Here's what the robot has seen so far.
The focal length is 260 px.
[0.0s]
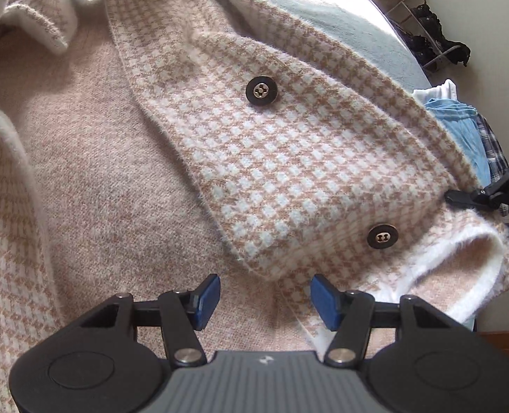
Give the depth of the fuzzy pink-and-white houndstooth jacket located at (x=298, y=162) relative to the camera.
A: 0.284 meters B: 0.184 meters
B
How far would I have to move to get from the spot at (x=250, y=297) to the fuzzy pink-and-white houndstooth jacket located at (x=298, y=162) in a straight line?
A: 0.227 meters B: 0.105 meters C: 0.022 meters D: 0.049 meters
B
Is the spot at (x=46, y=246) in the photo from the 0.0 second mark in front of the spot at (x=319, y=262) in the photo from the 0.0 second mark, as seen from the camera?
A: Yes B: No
A
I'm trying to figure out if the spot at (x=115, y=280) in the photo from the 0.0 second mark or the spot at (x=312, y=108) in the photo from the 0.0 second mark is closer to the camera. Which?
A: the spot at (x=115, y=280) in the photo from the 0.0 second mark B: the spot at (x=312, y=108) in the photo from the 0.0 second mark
A
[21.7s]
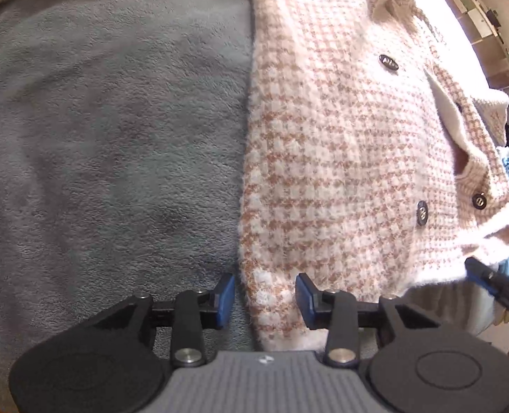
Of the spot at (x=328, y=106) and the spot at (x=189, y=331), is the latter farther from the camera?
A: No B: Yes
A
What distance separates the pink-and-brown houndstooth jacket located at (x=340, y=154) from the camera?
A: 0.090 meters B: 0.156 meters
B
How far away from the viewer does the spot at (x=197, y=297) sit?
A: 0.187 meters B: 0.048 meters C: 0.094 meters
C
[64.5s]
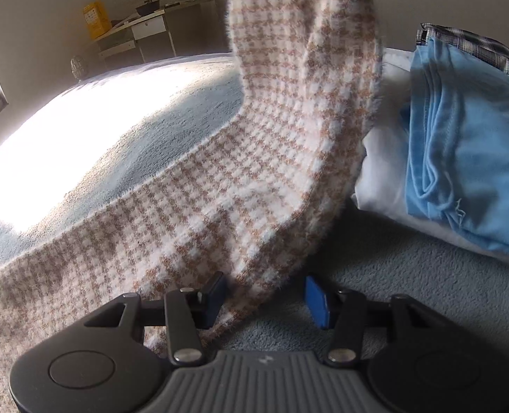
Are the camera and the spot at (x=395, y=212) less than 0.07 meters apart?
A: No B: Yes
A
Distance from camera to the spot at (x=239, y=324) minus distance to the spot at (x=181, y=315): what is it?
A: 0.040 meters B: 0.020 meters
A
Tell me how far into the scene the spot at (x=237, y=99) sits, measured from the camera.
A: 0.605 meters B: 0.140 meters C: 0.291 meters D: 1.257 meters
C
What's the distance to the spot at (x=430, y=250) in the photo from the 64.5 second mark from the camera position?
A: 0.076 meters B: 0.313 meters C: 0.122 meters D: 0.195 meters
C
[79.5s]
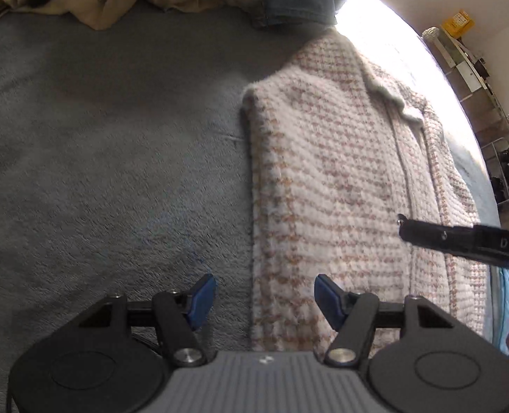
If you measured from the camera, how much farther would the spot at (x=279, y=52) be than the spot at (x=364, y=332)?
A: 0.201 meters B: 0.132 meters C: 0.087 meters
A
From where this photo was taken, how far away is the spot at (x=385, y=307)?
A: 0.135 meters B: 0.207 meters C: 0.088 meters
C
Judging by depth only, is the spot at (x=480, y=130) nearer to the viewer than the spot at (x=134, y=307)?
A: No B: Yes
A
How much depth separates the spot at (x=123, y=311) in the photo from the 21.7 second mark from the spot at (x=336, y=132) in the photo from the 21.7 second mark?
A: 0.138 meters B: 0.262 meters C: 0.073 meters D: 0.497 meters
C
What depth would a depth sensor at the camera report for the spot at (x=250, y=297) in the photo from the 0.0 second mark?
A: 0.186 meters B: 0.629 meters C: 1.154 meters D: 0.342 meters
A
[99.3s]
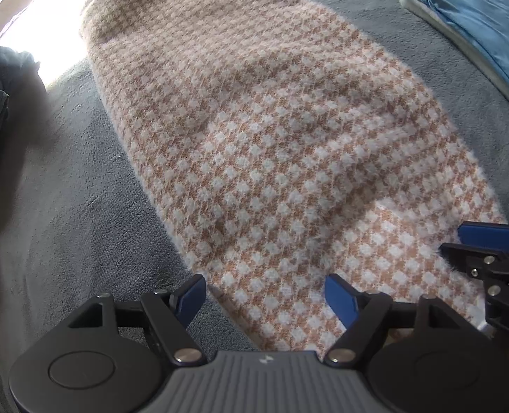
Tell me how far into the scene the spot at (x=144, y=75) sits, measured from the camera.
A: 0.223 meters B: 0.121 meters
A
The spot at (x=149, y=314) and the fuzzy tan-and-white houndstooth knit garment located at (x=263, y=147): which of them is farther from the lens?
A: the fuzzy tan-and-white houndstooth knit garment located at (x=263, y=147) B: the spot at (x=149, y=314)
A
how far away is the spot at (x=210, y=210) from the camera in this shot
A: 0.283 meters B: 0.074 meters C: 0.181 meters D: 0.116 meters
C
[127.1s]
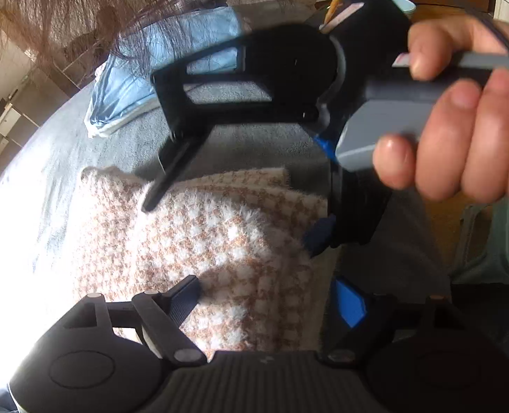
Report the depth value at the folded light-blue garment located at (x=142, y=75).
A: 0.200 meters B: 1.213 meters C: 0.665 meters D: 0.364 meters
D
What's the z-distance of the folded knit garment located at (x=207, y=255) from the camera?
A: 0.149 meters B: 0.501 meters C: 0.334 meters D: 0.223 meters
A
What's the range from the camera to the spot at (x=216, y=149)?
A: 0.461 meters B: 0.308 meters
B
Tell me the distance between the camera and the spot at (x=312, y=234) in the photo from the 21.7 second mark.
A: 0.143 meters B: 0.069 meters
A
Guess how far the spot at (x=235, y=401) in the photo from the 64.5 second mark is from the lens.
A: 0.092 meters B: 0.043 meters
B
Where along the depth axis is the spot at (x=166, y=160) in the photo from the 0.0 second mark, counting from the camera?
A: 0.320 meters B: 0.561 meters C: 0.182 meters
C
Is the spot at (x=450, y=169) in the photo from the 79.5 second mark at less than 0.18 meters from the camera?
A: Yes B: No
B
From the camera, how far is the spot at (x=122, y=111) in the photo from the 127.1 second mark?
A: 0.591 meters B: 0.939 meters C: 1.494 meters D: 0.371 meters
D
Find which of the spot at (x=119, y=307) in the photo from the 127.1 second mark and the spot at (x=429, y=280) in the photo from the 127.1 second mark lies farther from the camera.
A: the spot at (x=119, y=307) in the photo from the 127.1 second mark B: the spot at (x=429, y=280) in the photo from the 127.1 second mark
B
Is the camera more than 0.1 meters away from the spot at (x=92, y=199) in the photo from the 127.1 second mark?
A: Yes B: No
A
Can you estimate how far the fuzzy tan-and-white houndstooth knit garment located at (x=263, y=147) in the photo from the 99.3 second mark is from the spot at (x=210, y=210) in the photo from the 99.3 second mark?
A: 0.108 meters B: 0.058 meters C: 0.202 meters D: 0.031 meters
B
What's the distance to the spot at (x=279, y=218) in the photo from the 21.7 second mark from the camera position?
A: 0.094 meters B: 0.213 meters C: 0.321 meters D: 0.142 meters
D
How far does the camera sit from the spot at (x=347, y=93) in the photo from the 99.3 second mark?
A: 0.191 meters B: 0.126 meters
A
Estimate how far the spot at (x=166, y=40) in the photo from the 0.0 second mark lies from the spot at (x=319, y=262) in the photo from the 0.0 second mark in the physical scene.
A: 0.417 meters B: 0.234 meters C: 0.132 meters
B
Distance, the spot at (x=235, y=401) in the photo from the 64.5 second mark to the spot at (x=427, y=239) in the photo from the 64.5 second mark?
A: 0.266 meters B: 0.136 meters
B
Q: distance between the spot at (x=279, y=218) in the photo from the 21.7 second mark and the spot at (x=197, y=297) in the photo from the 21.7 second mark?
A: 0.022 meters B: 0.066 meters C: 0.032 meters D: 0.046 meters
B
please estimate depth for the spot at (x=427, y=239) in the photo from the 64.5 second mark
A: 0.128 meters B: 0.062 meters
A
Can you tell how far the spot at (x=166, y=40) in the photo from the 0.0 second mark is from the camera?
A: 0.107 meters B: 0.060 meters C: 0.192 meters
C
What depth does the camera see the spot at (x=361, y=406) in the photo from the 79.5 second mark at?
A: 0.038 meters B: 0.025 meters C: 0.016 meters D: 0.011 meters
A
